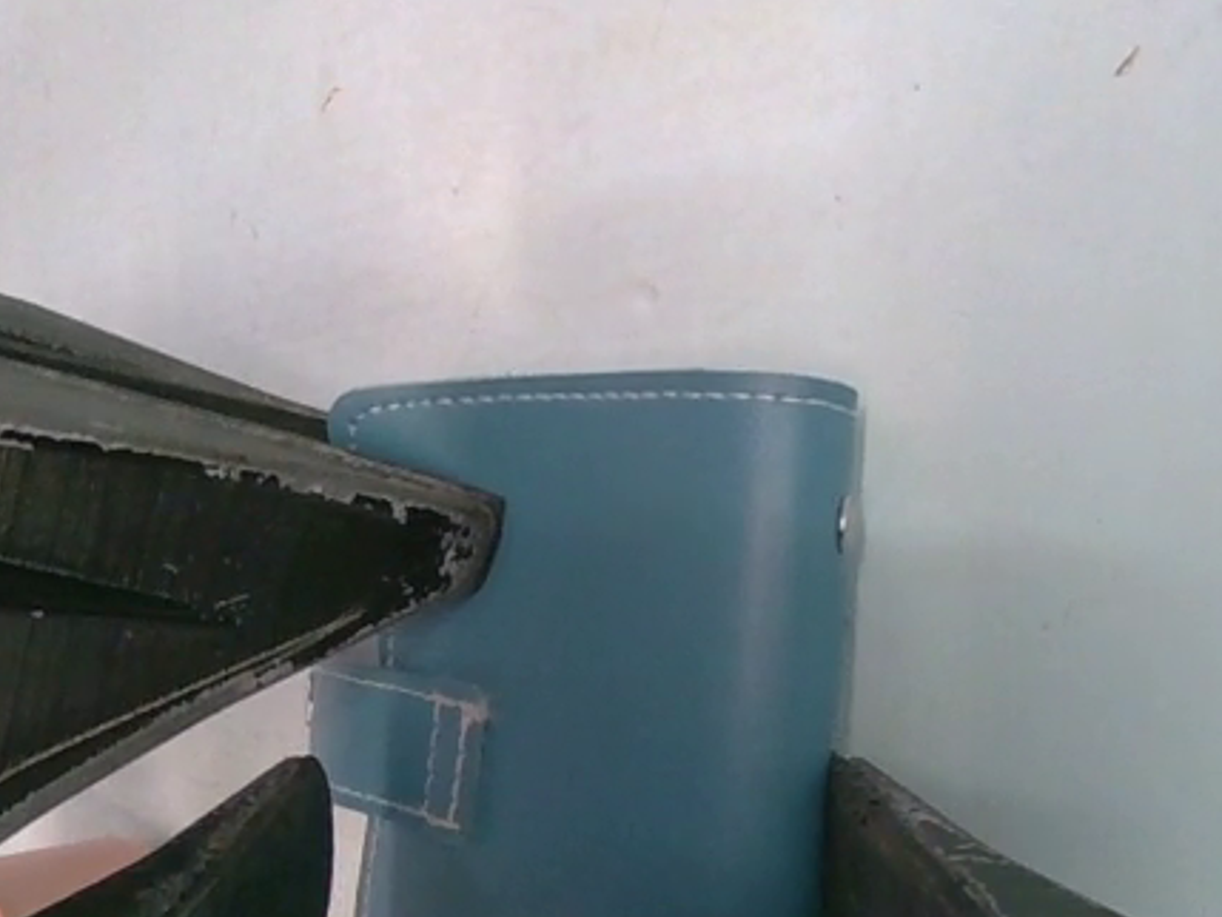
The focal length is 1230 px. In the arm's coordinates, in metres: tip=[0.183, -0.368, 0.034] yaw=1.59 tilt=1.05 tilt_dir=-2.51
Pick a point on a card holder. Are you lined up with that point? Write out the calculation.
Card holder: pixel (633, 804)
Spot straight below the gripper: (591, 777)
Offset right in the image ≈ 0.007 m
Offset up in the image ≈ -0.002 m
Image right, in the arm's axes = (cos(yaw), sin(yaw)) = (cos(1.59), sin(1.59)) = (-0.019, 1.000)
Image up, in the arm's axes = (-sin(yaw), cos(yaw)) = (-1.000, -0.019)
Move = offset right * image right + offset up * image up = 0.007 * (-0.019, 1.000) + (-0.002) * (-1.000, -0.019) = (0.002, 0.007) m
Goal = tip + move = (0.183, -0.368) + (0.002, 0.007) = (0.185, -0.361) m
Length of the move = sqrt(0.002^2 + 0.007^2) = 0.007 m
Lined up (within 0.02 m)? 0.007 < 0.02, so yes
